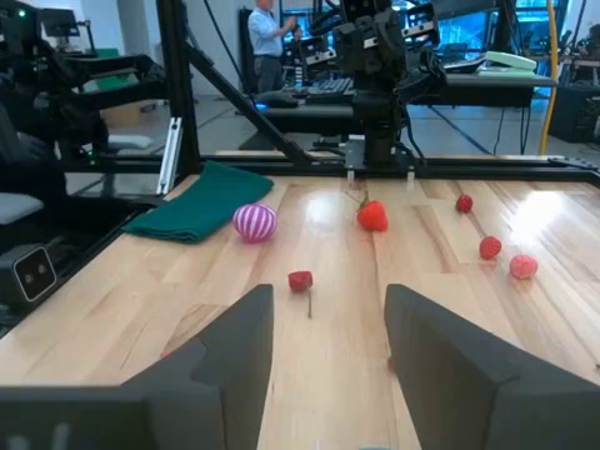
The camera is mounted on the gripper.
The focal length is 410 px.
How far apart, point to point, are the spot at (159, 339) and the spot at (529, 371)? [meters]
0.330
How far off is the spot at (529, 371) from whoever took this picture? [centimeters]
6.1
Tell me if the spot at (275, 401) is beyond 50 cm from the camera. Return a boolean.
false
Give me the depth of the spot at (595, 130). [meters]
4.582
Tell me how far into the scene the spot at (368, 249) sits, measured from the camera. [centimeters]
48.9
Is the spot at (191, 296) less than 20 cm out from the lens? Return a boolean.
false
